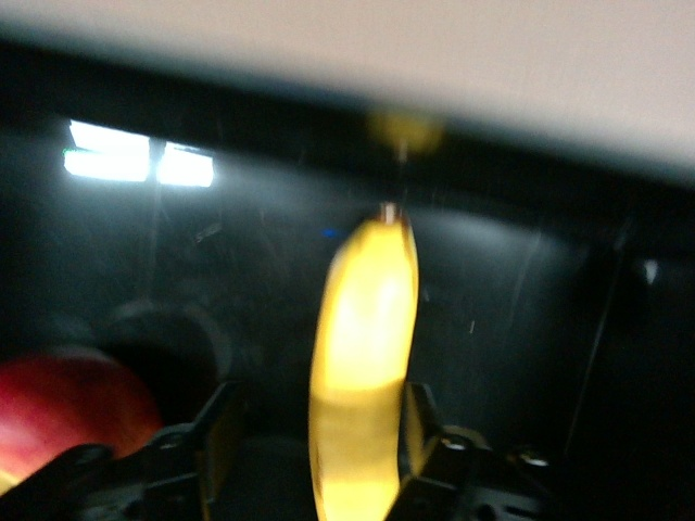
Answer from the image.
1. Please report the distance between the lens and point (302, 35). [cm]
Measured from the camera, point (302, 35) is 16.5 centimetres away.
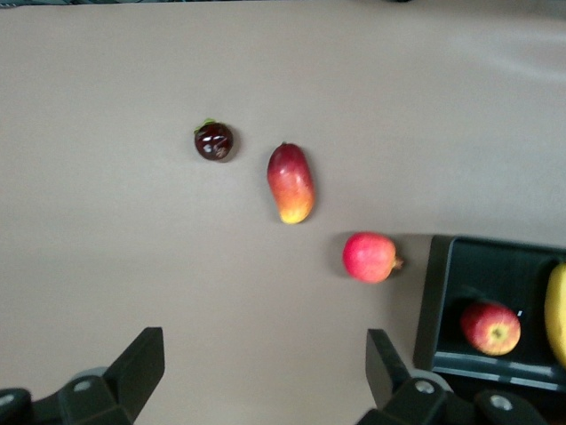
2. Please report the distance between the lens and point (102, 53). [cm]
Measured from the camera, point (102, 53) is 58.5 centimetres away.
